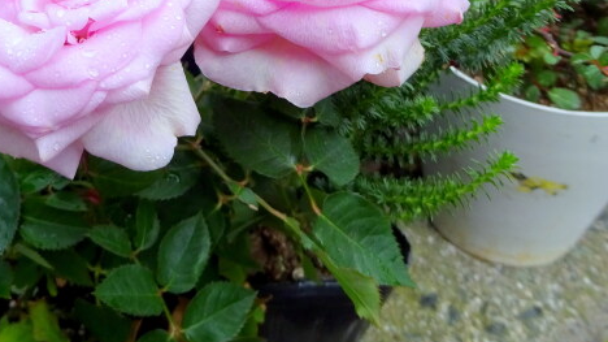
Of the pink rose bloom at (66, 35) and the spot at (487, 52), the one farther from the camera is the spot at (487, 52).
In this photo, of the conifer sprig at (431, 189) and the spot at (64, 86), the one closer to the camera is the spot at (64, 86).
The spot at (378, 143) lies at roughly 55.0 cm from the camera.
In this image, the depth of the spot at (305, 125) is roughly 50.6 cm.
